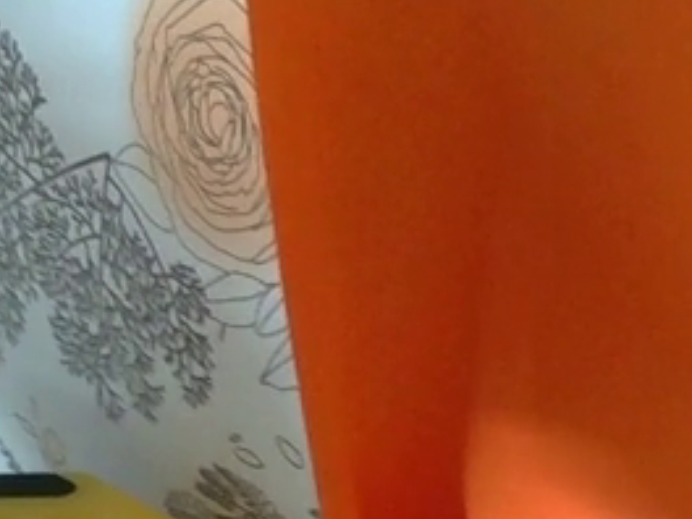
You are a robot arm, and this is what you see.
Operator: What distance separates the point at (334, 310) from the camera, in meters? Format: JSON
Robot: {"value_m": 0.110}
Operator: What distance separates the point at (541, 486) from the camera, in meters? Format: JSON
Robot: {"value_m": 0.109}
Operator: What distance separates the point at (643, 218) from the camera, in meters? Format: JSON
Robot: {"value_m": 0.093}
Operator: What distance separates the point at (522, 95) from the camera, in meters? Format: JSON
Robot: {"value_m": 0.099}
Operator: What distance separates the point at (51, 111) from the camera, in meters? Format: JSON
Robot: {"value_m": 0.164}
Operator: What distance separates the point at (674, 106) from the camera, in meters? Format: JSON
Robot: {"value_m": 0.088}
